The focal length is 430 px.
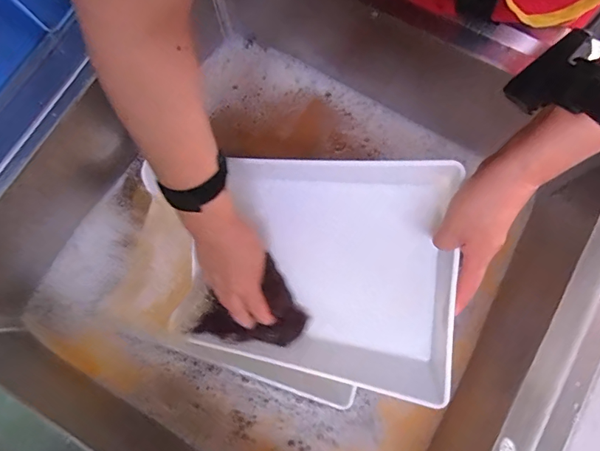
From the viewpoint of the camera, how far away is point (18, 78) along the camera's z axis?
0.454m

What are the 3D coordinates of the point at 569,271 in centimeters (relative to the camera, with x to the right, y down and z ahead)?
(24.9, 4.3, 39.8)

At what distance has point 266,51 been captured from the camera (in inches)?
26.00

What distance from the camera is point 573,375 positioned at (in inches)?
14.56

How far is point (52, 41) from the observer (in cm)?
45.9

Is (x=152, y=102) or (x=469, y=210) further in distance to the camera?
(x=469, y=210)

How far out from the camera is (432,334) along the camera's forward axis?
1.490 ft

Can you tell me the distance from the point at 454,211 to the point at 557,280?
13.5cm

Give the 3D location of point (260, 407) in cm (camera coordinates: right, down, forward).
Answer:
(-4.8, 21.9, 52.1)

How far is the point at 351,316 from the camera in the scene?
0.500 meters

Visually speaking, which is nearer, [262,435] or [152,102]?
[152,102]

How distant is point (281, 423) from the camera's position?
20.33 inches

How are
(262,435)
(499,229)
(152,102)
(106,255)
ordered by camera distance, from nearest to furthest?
(152,102)
(499,229)
(262,435)
(106,255)

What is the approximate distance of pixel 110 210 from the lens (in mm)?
589

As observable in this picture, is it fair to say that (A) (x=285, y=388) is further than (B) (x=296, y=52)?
No

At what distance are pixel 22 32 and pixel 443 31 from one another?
44.6 centimetres

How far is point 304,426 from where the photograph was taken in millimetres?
517

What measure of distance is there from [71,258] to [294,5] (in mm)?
478

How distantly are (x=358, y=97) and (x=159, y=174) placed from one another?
36.8 centimetres

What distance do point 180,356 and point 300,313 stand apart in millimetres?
162

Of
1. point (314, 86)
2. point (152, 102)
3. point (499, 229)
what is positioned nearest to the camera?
point (152, 102)

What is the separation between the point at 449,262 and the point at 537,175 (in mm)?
127

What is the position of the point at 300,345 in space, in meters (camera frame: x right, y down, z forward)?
(0.001, 0.142, 0.512)
